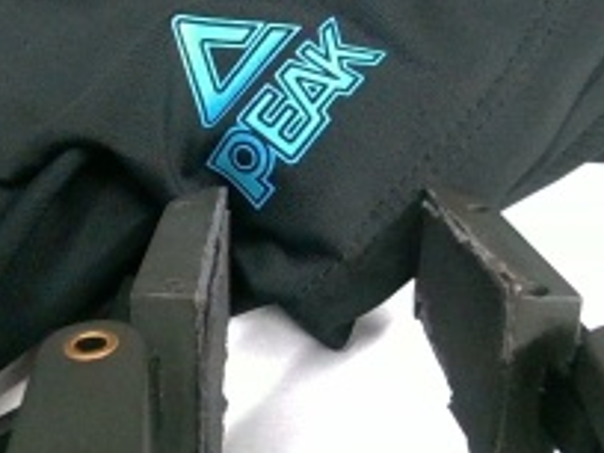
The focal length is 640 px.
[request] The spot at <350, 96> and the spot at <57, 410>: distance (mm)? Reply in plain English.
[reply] Just about 68 mm.
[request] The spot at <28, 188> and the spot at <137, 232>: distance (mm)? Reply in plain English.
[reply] Just about 19 mm.
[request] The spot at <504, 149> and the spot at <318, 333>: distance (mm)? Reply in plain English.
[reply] Just about 46 mm.
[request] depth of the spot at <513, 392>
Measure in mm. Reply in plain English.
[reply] I'd say 74 mm.
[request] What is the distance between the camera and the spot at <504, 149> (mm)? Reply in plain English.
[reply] The depth is 114 mm.
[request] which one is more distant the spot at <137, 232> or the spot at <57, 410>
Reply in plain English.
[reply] The more distant is the spot at <137, 232>.
